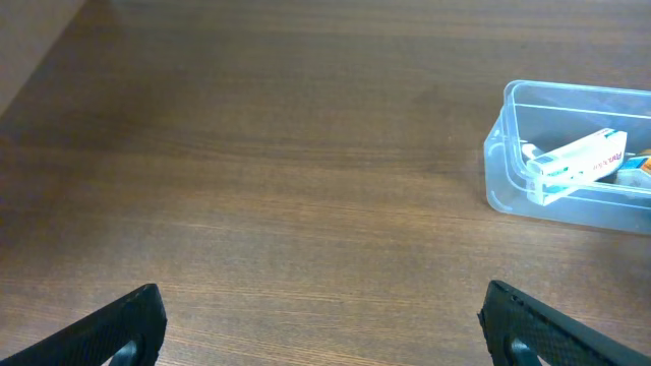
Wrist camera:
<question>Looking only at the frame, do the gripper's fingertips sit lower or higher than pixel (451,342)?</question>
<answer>higher</answer>
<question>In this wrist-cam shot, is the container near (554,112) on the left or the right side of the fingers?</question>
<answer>right</answer>
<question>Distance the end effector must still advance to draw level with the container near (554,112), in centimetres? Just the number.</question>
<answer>31.5</answer>
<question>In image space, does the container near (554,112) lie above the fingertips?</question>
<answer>yes</answer>
